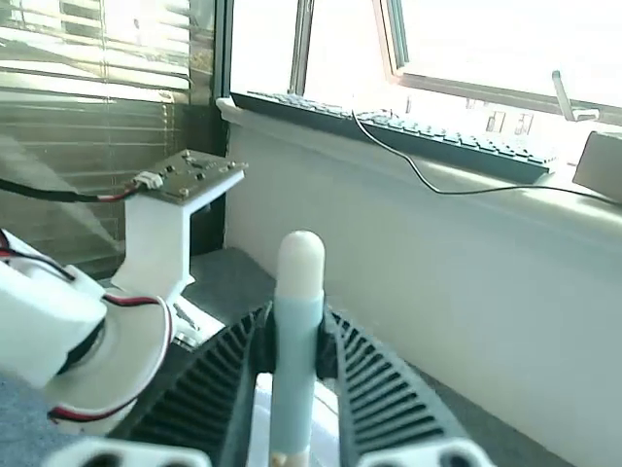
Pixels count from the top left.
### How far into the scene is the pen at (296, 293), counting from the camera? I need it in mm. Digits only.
112

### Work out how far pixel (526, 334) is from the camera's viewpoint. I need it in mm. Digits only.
472

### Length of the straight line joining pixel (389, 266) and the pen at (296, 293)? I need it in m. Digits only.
0.481

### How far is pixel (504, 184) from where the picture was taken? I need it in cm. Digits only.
42.6

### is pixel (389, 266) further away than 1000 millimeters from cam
No

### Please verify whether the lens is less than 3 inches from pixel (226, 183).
No

